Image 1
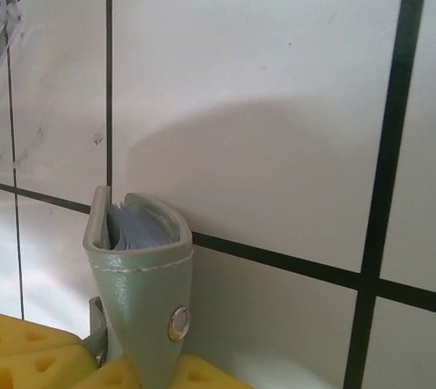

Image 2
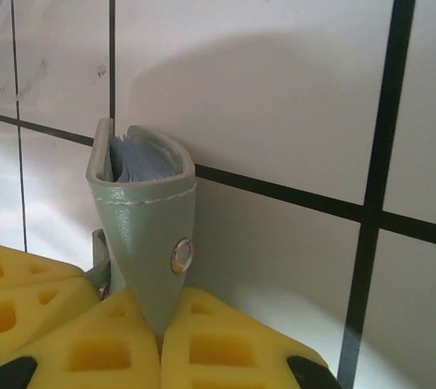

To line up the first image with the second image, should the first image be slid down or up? up
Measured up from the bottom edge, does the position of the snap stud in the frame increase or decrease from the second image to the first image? decrease
